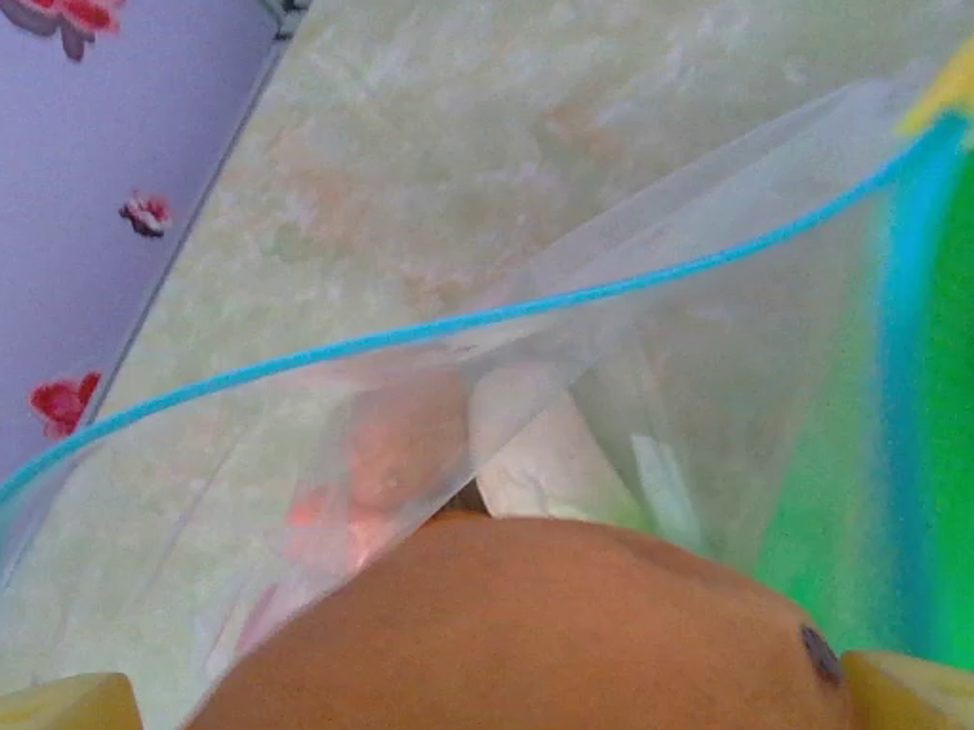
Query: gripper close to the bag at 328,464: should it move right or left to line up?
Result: left
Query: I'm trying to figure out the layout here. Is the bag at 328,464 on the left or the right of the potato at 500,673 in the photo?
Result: left
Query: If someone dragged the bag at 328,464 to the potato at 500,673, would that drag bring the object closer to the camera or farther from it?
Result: closer
